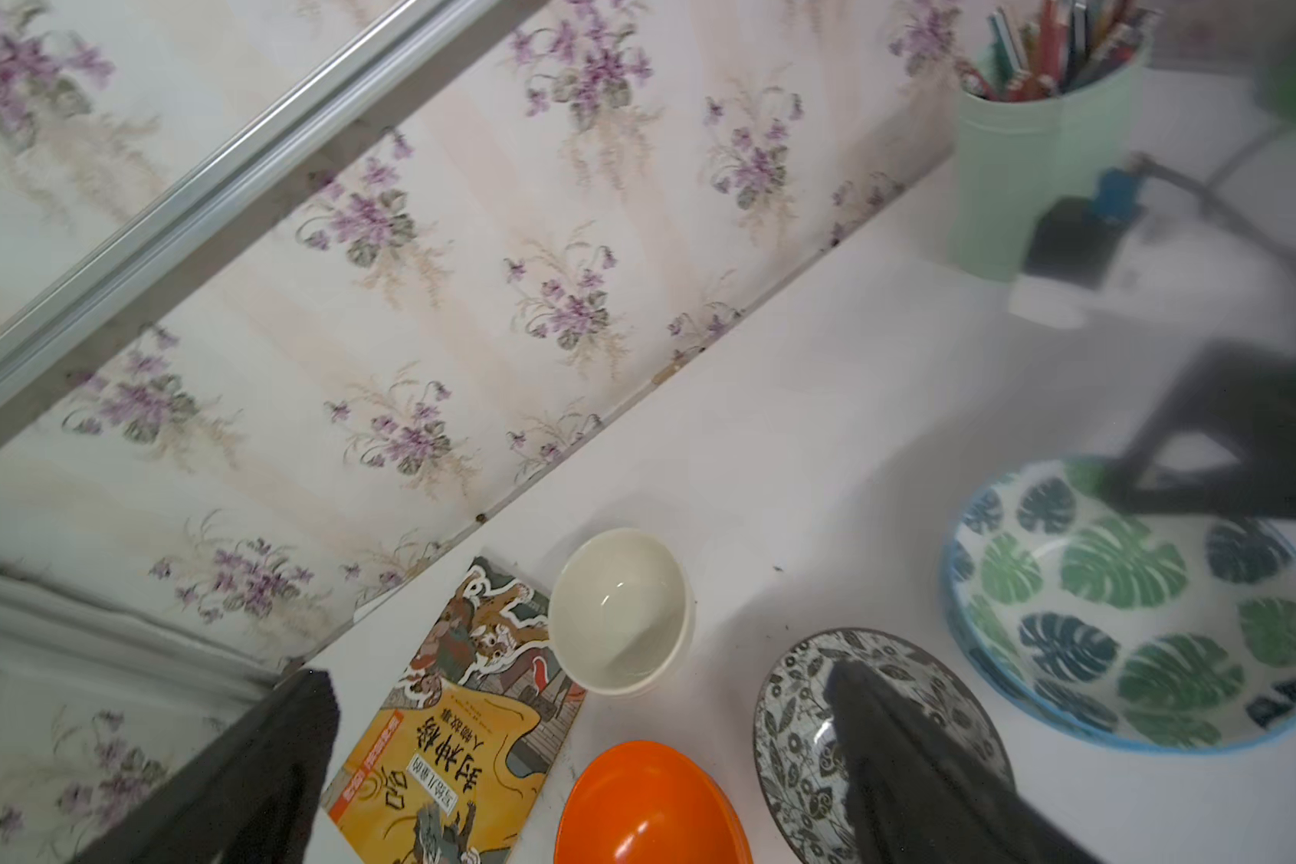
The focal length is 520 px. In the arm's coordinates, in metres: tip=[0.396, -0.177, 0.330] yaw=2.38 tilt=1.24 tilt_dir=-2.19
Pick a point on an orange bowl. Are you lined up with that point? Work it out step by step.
Orange bowl: at (649, 811)
Spot straight below the gripper: (783, 826)
Error right in the image ~ -0.083 m
Error up in the image ~ 0.013 m
Image right, in the arm's axes = (cos(yaw), sin(yaw)) = (cos(2.38), sin(2.38)) = (-0.724, 0.690)
Image up, in the arm's axes = (-sin(yaw), cos(yaw)) = (-0.690, -0.724)
Move = error right * image right + error up * image up = -0.083 * (-0.724, 0.690) + 0.013 * (-0.690, -0.724) = (0.051, -0.067) m
New position = tip + move = (0.396, -0.177) + (0.051, -0.067) = (0.447, -0.244) m
Length of the move = sqrt(0.051**2 + (-0.067)**2) = 0.084 m
Lined up (within 0.02 m)? 0.084 >= 0.02, so no
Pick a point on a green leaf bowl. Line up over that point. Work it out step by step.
Green leaf bowl: at (1145, 629)
Spot straight below the gripper: (783, 826)
Error right in the image ~ 0.192 m
Error up in the image ~ 0.065 m
Image right, in the arm's axes = (cos(yaw), sin(yaw)) = (cos(2.38), sin(2.38)) = (-0.724, 0.690)
Image up, in the arm's axes = (-sin(yaw), cos(yaw)) = (-0.690, -0.724)
Move = error right * image right + error up * image up = 0.192 * (-0.724, 0.690) + 0.065 * (-0.690, -0.724) = (-0.184, 0.085) m
New position = tip + move = (0.396, -0.177) + (-0.184, 0.085) = (0.212, -0.092) m
Length of the move = sqrt((-0.184)**2 + 0.085**2) = 0.203 m
Lined up before moving (within 0.02 m)? 0.203 >= 0.02, so no
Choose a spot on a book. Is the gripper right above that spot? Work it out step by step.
Book: at (434, 789)
Spot straight below the gripper: (783, 826)
Error right in the image ~ -0.276 m
Error up in the image ~ 0.039 m
Image right, in the arm's axes = (cos(yaw), sin(yaw)) = (cos(2.38), sin(2.38)) = (-0.724, 0.690)
Image up, in the arm's axes = (-sin(yaw), cos(yaw)) = (-0.690, -0.724)
Move = error right * image right + error up * image up = -0.276 * (-0.724, 0.690) + 0.039 * (-0.690, -0.724) = (0.173, -0.219) m
New position = tip + move = (0.396, -0.177) + (0.173, -0.219) = (0.569, -0.396) m
Length of the move = sqrt(0.173**2 + (-0.219)**2) = 0.279 m
Lined up (within 0.02 m)? 0.279 >= 0.02, so no
